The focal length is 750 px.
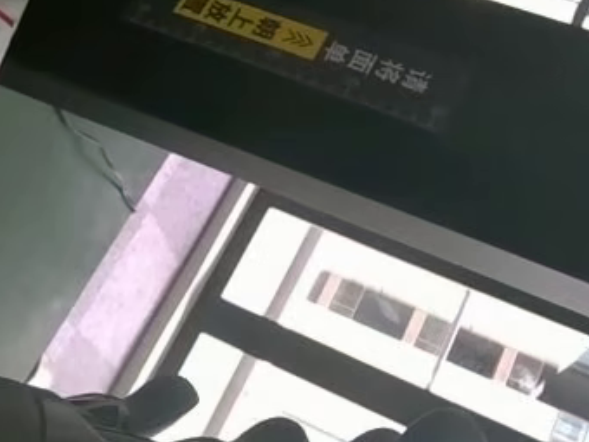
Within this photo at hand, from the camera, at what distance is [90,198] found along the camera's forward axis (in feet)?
2.347

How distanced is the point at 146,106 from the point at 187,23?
5.5 centimetres

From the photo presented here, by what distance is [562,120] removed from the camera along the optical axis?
0.371 metres

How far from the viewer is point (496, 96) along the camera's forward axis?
381mm

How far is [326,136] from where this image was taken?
384 millimetres

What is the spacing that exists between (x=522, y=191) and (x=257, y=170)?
13.5 centimetres

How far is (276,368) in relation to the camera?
2776 millimetres

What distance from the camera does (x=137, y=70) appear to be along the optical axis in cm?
41.4

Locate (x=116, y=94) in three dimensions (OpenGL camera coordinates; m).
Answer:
(-0.098, 0.069, -0.411)

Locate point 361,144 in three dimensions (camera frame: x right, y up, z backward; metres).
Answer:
(0.033, 0.038, -0.380)

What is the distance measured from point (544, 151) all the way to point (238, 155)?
15.4 centimetres

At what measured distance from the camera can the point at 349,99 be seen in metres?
0.390

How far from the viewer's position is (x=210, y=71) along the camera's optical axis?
0.408m

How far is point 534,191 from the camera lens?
1.179ft

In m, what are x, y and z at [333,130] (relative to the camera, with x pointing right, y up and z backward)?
(0.020, 0.046, -0.384)
